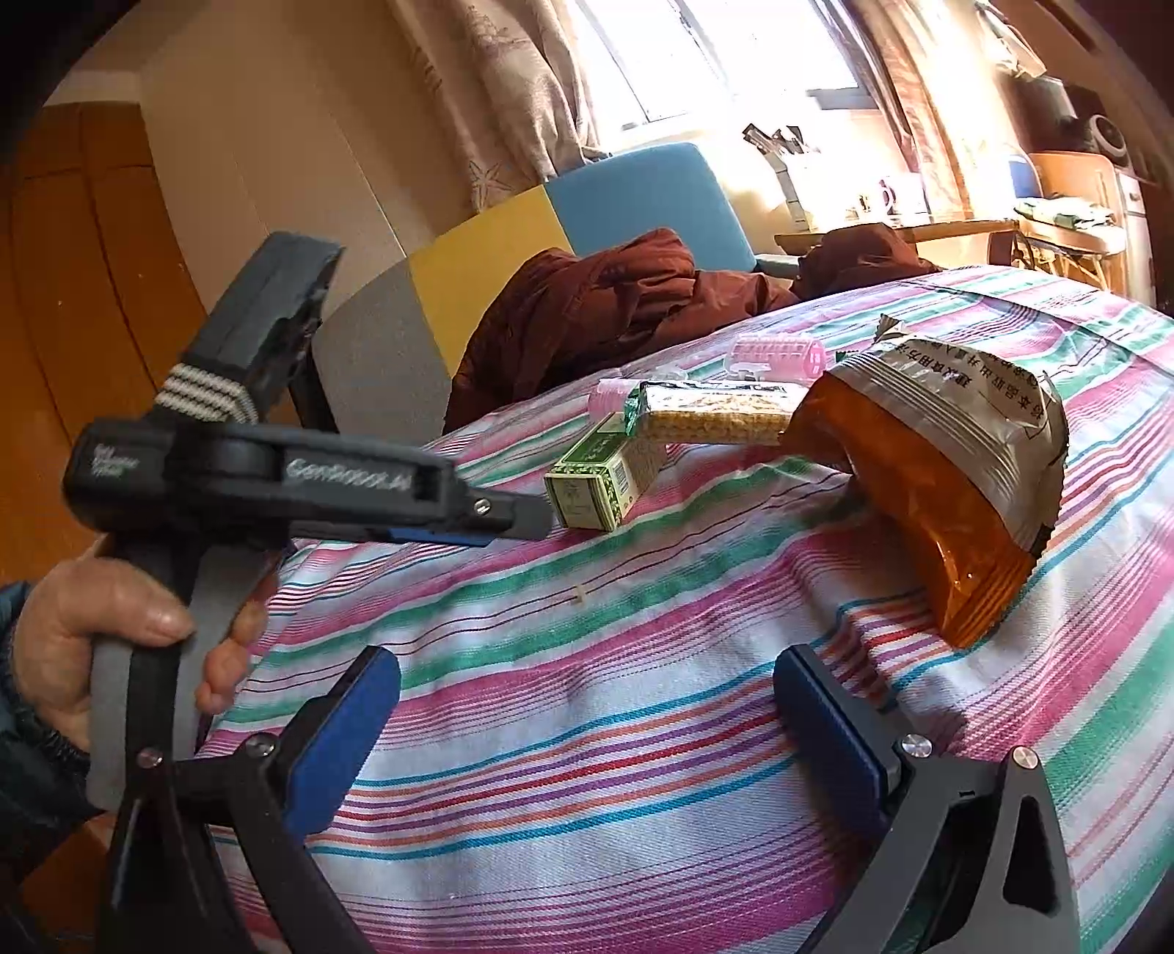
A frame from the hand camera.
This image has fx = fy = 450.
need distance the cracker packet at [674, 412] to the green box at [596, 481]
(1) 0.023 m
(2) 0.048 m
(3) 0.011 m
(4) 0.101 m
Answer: (2) 0.048 m
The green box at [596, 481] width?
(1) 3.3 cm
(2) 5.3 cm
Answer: (2) 5.3 cm
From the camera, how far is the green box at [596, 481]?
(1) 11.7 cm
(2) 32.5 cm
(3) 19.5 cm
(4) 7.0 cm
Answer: (3) 19.5 cm
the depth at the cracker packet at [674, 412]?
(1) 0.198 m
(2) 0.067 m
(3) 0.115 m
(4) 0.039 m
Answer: (1) 0.198 m
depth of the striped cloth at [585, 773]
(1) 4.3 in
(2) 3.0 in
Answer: (1) 4.3 in
